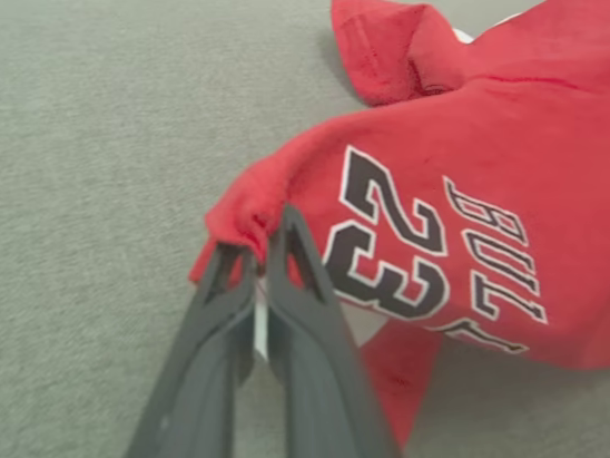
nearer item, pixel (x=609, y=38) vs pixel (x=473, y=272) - pixel (x=473, y=272)
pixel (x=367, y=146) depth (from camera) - 13.7 centimeters
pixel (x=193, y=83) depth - 27.3 centimeters
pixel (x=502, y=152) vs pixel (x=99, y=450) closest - pixel (x=99, y=450)
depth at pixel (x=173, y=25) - 32.7 centimeters
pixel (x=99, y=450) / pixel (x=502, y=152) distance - 14.8 centimeters
